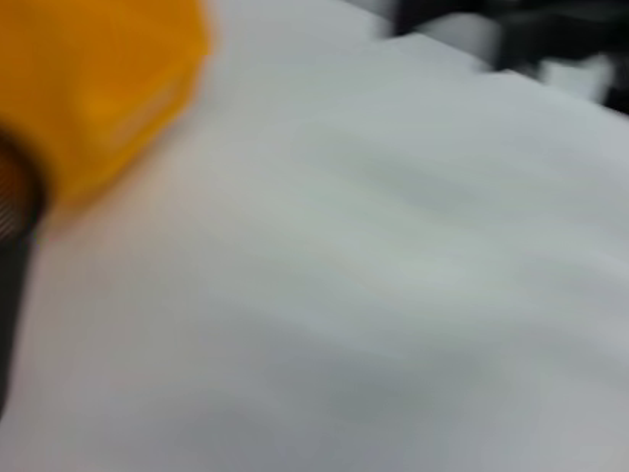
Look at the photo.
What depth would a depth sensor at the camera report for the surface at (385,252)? 537 millimeters.
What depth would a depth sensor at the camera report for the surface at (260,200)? 546 millimeters.
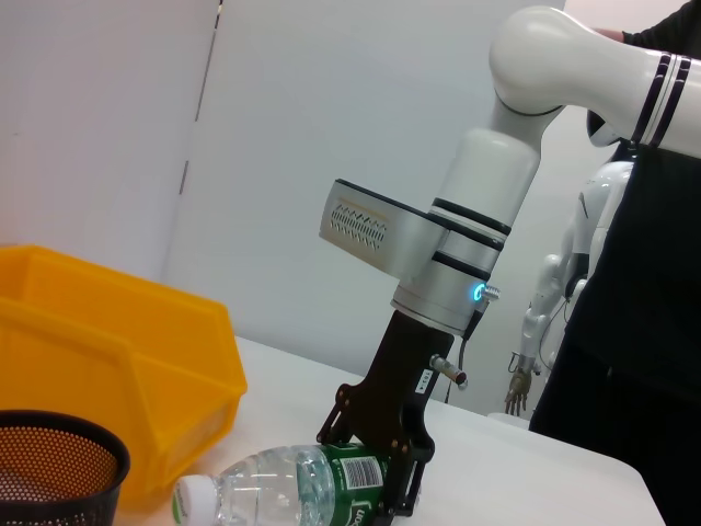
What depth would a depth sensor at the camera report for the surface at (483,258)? 445 millimeters.
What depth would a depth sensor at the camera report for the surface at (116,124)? 688 millimeters.
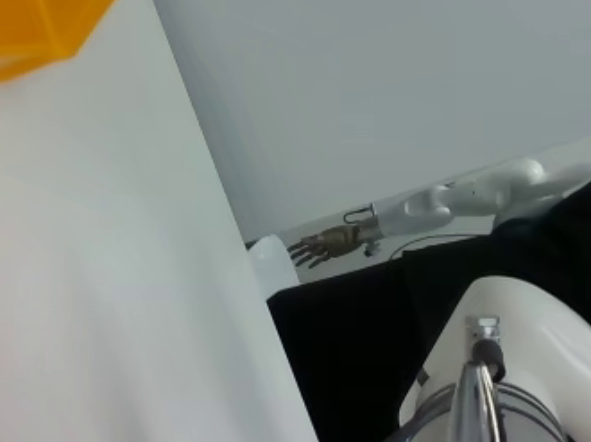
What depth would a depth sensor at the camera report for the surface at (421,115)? 830 millimeters.
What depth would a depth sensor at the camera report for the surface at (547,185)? 2280 millimeters.
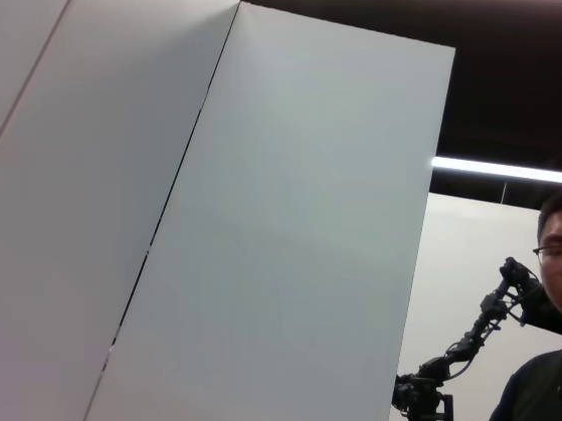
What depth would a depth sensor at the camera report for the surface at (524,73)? 3482 millimeters.
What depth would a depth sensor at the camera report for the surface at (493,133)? 3987 millimeters.
